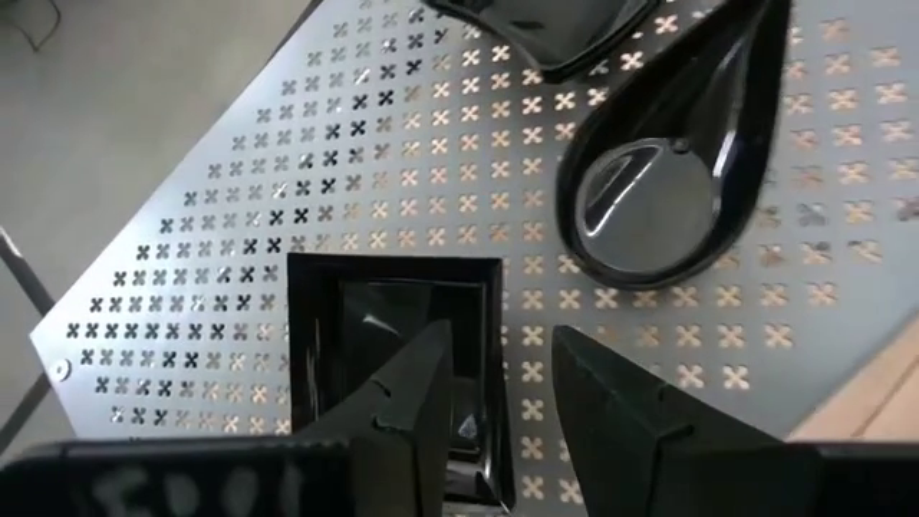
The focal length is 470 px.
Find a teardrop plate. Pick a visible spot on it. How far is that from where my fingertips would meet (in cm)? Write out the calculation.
Where the fingertips would meet: at (506, 343), depth ≈ 11.0 cm
Teardrop plate: at (675, 171), depth ≈ 15.5 cm
Ahead = object depth - fingertip depth = 15.5 - 11.0 = 4.5 cm
Right of the fingertips ≈ 6.1 cm
Down from the fingertips ≈ -4.9 cm
Distance = sqrt(ahead^2 + right^2 + down^2) = sqrt(4.5^2 + 6.1^2 + (-4.9)^2) = 9.0 cm
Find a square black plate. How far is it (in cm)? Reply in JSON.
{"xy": [372, 323], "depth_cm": 14.7}
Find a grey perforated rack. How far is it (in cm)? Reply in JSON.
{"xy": [259, 187], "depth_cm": 22.3}
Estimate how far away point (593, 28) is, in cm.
17.0
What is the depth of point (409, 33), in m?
0.22
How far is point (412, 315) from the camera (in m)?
0.14
